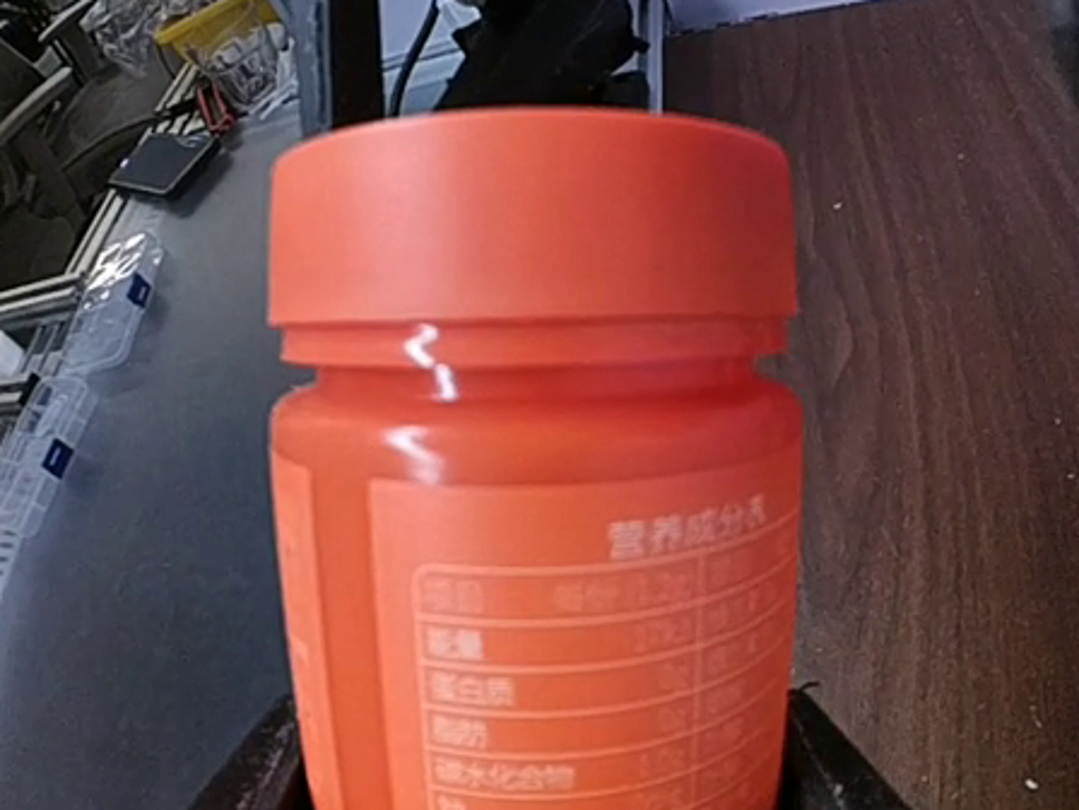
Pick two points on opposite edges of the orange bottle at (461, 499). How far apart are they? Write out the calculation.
Actual size: about 4.5 cm
Endpoints: (275, 499), (798, 499)
Apparent size = 798 - 275 = 523 px
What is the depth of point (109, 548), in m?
0.467
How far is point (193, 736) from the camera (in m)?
0.362
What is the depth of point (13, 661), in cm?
43.5
